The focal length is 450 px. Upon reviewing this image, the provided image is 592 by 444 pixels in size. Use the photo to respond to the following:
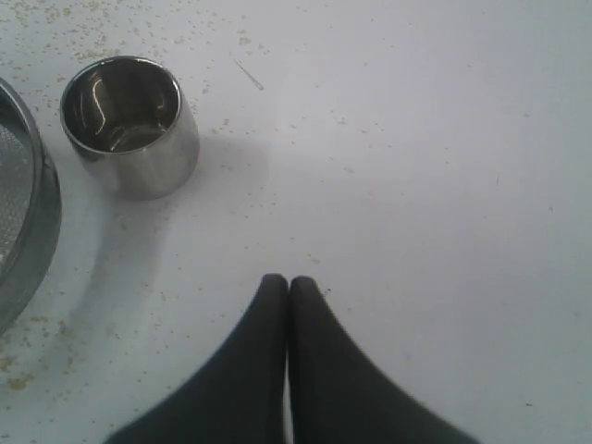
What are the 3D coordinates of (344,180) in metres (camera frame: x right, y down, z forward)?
(0.037, -0.017, 0.349)

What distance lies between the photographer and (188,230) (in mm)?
325

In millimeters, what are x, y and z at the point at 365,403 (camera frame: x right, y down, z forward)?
(10, 29, 66)

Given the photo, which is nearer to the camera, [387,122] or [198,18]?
[387,122]

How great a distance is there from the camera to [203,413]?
64mm

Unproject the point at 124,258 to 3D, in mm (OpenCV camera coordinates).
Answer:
(-118, 38, 314)

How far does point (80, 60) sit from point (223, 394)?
0.389m

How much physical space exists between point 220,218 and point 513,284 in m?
0.211

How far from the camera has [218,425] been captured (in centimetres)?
6.1

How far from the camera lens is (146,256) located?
31.6 cm

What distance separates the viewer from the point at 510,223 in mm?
340

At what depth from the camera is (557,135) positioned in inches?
14.80

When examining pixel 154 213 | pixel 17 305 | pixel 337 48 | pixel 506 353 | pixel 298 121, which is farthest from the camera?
pixel 337 48

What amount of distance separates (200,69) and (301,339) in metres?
0.340

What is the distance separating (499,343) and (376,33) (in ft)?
0.911

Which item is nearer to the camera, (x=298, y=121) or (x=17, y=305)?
(x=17, y=305)

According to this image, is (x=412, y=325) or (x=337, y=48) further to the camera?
(x=337, y=48)

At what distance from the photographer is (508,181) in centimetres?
35.5

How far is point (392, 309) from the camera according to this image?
308mm

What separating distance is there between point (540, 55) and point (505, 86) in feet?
0.177

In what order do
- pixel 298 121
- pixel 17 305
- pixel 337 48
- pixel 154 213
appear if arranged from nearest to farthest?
pixel 17 305 < pixel 154 213 < pixel 298 121 < pixel 337 48

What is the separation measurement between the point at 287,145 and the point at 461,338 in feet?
0.612

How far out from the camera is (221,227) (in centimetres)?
32.8
